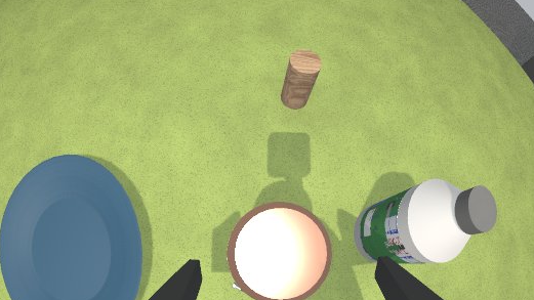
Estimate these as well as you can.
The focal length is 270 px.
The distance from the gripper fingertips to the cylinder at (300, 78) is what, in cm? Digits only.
18.5
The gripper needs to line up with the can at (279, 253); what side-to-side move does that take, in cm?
0.6 left
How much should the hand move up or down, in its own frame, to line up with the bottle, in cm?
0.5 up
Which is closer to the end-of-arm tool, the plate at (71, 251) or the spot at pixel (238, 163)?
spot at pixel (238, 163)
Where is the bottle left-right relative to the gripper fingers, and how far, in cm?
9.4 right
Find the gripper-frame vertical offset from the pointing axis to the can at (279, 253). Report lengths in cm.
1.0 up
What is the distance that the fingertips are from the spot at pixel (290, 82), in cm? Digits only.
19.4
